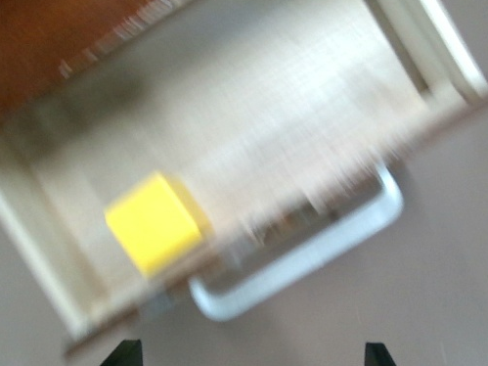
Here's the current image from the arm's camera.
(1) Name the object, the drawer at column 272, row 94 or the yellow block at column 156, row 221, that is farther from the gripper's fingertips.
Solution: The drawer
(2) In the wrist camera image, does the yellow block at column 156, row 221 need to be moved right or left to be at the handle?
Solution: Right
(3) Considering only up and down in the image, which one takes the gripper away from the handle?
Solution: Down
